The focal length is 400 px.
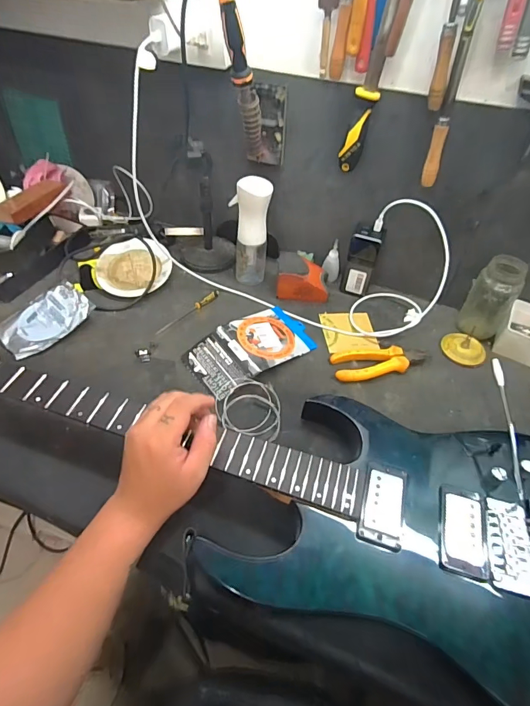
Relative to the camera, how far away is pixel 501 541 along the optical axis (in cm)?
43.1

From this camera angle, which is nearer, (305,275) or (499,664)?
(499,664)

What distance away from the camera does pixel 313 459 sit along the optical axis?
47.5 centimetres

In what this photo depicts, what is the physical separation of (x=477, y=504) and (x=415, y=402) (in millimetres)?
184

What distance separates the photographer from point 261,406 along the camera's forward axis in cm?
59.0

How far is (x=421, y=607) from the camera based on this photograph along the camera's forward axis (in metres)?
0.39

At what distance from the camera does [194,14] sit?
581mm

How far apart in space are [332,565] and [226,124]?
2.299ft

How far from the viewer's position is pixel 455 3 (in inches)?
18.47

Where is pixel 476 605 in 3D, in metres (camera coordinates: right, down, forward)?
(0.201, 0.240, 0.389)

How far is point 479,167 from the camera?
590 mm

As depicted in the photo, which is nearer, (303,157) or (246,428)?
(246,428)

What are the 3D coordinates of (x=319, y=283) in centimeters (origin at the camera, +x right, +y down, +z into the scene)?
(9.9, -12.9, 73.3)

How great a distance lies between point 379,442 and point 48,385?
17.09 inches

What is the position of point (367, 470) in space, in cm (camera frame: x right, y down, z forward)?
(12.0, 13.8, 47.5)

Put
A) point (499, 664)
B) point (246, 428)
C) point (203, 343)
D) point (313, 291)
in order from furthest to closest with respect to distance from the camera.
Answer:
1. point (313, 291)
2. point (203, 343)
3. point (246, 428)
4. point (499, 664)

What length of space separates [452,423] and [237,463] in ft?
1.09

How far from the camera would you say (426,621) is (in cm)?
38.3

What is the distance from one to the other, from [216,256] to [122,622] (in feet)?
2.05

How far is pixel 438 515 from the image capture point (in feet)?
1.47

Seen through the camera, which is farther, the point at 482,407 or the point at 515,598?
the point at 482,407

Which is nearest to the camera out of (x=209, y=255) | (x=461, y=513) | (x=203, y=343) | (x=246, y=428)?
(x=461, y=513)

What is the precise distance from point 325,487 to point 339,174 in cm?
50.2
